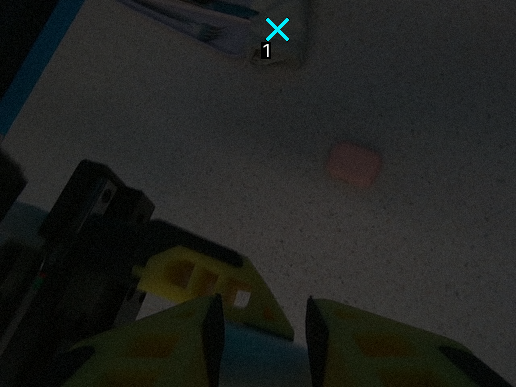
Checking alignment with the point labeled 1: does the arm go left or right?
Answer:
right
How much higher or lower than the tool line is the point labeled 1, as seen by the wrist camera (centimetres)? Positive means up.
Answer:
8.7
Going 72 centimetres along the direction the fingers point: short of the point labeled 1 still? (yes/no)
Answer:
No.
